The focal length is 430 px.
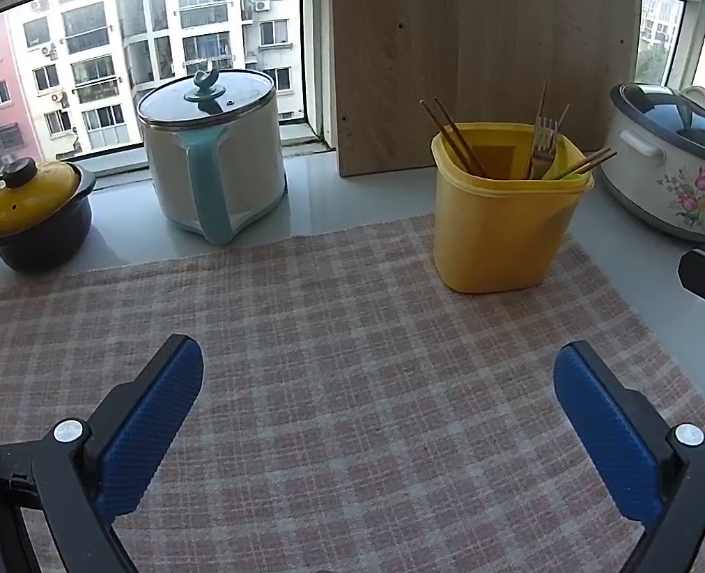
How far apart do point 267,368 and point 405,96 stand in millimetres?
396

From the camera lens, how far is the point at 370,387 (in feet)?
1.174

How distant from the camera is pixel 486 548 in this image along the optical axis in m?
0.256

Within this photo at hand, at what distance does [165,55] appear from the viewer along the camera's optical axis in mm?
534

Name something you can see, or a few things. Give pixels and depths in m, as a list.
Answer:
- pink checked cloth [373,373]: 0.368 m

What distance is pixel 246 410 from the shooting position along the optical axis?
0.341 meters

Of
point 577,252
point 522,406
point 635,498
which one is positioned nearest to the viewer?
point 635,498

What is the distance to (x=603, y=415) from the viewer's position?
8.1 cm

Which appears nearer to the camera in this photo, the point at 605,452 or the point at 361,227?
the point at 605,452

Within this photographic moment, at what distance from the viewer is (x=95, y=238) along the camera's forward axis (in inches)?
19.42

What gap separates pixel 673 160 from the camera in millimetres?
408

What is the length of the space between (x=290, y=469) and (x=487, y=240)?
25.5 centimetres

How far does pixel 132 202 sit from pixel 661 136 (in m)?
0.715

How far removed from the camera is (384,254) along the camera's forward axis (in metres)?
0.472

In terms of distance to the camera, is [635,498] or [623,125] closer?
[635,498]

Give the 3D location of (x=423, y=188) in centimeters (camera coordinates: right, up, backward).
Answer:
(9.7, 13.3, -56.9)

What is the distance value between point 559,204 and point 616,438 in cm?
30.8

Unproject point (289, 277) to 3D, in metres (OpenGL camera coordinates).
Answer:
(-0.066, 0.009, -0.448)
